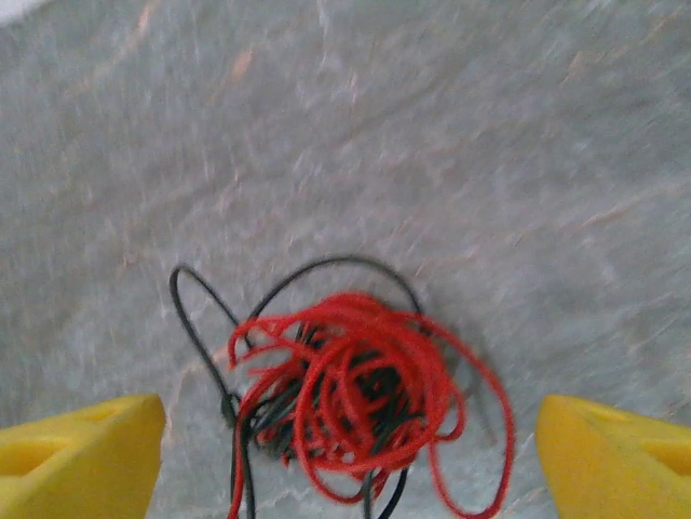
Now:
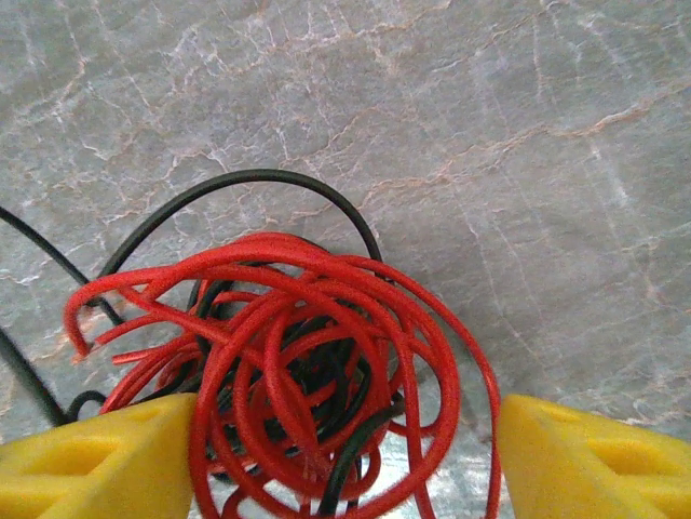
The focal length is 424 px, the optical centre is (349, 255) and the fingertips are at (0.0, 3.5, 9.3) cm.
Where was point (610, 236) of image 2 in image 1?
[599, 304]
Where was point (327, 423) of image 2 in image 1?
[381, 423]
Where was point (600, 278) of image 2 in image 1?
[592, 336]
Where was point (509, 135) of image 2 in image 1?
[521, 228]
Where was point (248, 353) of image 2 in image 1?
[330, 368]
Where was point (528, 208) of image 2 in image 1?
[536, 280]
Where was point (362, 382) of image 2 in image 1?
[406, 401]
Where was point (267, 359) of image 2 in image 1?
[341, 372]
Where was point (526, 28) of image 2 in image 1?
[534, 151]
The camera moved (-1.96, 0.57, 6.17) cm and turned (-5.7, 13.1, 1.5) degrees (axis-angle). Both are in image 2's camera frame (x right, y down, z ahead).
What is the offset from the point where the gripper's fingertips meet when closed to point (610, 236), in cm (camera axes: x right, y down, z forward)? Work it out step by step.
In image 1: (599, 304)
Lens distortion: small
With the camera's turn undone = (599, 304) rotated by (5.7, -13.1, -1.5) degrees = (482, 254)
Shift in x = 482 − 610 = -128 px
Pixels from centre = 482 − 349 = 133 px
Depth = (focal length × move right − pixels from centre × move ahead) ÷ shift = (424 × (-1.96) − 133 × 6.17) ÷ (-128) = (-831.04 − 820.61) ÷ (-128) = -1651.65 ÷ (-128) = 12.9 cm
Right of the camera = (x − centre x) × depth ÷ focal length = (610 − 349) × 12.9 ÷ 424 = 7.9 cm
Down from the camera = (y − centre y) × depth ÷ focal length = (236 − 255) × 12.9 ÷ 424 = -0.6 cm
Offset = (right, down, depth) − fingertips = (7.9, -0.6, 12.9) − (0.0, 3.5, 9.3) = (7.9, -4.1, 3.6) cm
Would closing now pinch that exact spot? no
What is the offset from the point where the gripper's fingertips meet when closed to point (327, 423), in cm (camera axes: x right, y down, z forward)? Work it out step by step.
In image 1: (381, 423)
Lens distortion: small
With the camera's turn undone = (381, 423) rotated by (5.7, -13.1, -1.5) degrees = (288, 377)
Shift in y = 377 − 423 = -46 px
Pixels from centre = 377 − 255 = 122 px
Depth = (focal length × move down − pixels from centre × move ahead) ÷ shift = (424 × 0.57 − 122 × 6.17) ÷ (-46) = (241.68 − 752.74) ÷ (-46) = -511.06 ÷ (-46) = 11.1 cm
Right of the camera = (x − centre x) × depth ÷ focal length = (327 − 349) × 11.1 ÷ 424 = -0.6 cm
Down from the camera = (y − centre y) × depth ÷ focal length = (423 − 255) × 11.1 ÷ 424 = 4.4 cm
Offset = (right, down, depth) − fingertips = (-0.6, 4.4, 11.1) − (0.0, 3.5, 9.3) = (-0.6, 0.9, 1.8) cm
Would closing now pinch that exact spot? maybe
